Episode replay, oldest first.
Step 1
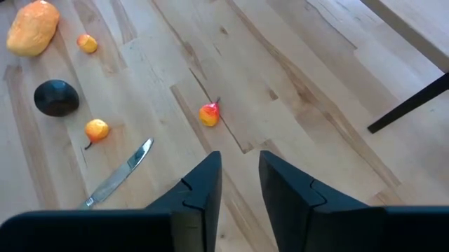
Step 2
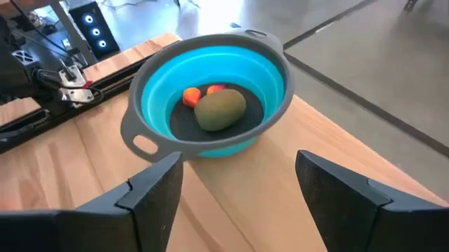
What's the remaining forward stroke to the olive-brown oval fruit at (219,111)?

It's 18.1 centimeters.

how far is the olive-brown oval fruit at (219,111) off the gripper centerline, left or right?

Estimate: 1.6 centimeters to the left.

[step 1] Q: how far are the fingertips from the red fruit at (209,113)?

About 21.4 centimeters.

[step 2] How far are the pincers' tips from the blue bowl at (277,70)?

My estimate: 22.1 centimeters.

